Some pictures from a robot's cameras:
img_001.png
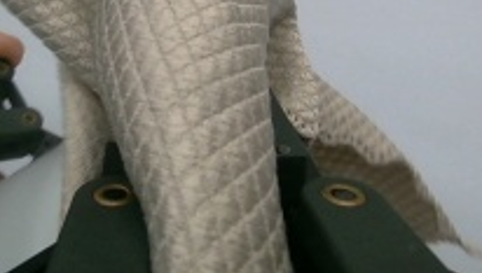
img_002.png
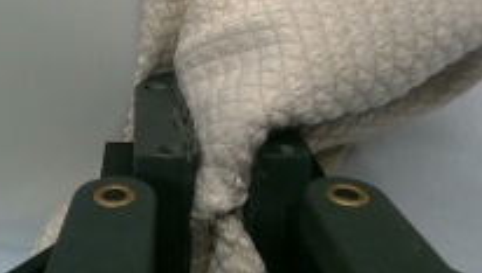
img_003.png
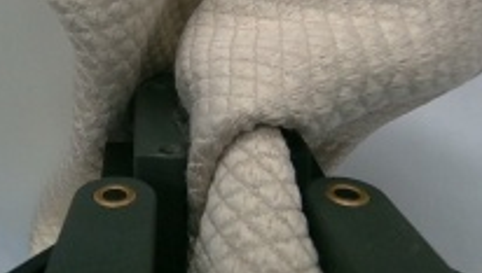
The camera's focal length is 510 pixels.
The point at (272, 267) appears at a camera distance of 6.9 centimeters.
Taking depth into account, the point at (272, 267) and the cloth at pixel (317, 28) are 4.1 centimeters apart.
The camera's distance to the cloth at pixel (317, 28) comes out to 8.8 centimeters.
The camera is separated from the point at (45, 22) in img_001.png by 9.6 centimeters.
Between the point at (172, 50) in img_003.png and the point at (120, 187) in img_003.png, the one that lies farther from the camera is the point at (172, 50) in img_003.png.
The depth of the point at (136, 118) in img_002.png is 9.0 centimeters.
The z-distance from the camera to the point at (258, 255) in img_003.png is 7.0 centimeters.
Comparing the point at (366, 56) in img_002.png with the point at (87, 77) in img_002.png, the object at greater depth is the point at (87, 77) in img_002.png.
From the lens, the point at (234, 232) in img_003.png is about 7.2 centimeters away.
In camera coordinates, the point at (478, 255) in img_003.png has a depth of 13.6 centimeters.
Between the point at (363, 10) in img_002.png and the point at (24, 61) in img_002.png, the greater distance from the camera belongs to the point at (24, 61) in img_002.png.
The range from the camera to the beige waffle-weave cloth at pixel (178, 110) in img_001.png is 7.0 centimeters.
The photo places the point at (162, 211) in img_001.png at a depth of 6.6 centimeters.
